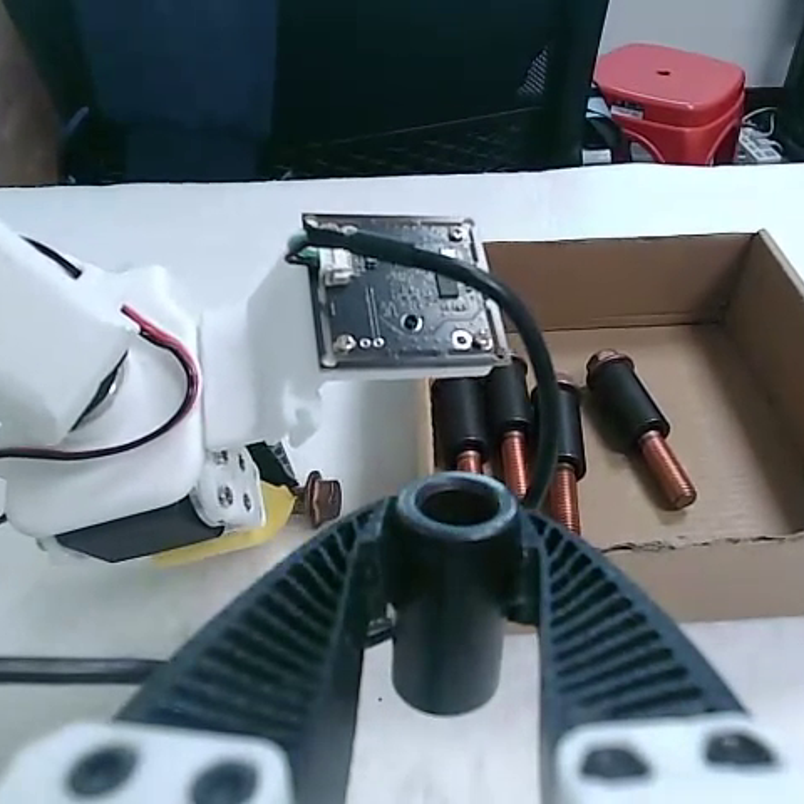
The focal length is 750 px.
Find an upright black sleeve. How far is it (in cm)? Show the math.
Location: (456, 612)
Edges: (390, 589), (513, 598)
Apparent size = sqrt((513 - 390)^2 + (598 - 589)^2) = 123 px
True size: about 2.0 cm
Depth = focal length * true size / apparent size = 750 * 2.0 / 123 = 12.2 cm
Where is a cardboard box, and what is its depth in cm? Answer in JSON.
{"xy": [799, 561], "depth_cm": 22.0}
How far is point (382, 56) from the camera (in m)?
0.593
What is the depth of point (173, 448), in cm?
16.9
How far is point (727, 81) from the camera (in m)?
1.340
